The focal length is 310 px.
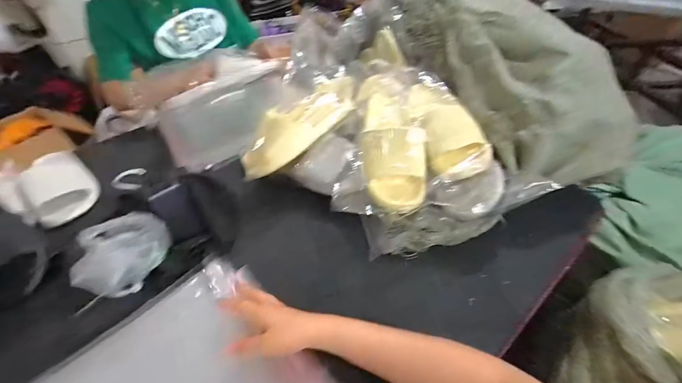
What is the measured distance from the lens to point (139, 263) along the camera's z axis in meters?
0.48

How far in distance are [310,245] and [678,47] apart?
2232 millimetres

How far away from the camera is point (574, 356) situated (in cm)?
53.6

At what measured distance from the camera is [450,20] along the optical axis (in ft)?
2.27

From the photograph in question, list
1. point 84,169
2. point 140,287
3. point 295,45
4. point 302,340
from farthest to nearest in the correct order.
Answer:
point 295,45 → point 84,169 → point 140,287 → point 302,340

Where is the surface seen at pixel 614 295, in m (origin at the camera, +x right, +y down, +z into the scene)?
(0.460, 0.175, 0.506)

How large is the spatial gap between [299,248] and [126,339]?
0.27 m

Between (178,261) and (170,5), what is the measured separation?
856 mm

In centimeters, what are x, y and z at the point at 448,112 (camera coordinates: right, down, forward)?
(19.0, -13.9, 53.2)

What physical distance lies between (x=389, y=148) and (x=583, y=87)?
56.9 centimetres

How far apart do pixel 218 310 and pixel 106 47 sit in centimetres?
87.2

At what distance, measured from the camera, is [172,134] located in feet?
2.63

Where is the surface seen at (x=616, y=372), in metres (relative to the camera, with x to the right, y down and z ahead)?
(0.405, 0.266, 0.443)

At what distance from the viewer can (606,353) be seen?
18.19 inches

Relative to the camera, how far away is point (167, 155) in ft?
2.54

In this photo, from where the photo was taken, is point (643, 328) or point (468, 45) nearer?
point (643, 328)

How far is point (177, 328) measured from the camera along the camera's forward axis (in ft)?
1.39

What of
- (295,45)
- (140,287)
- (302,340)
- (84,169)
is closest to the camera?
(302,340)

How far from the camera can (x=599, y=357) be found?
1.558 ft

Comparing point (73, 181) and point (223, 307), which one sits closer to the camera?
point (223, 307)

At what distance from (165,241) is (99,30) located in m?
0.72

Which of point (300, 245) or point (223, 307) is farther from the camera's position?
point (300, 245)

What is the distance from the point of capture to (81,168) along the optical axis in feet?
2.29
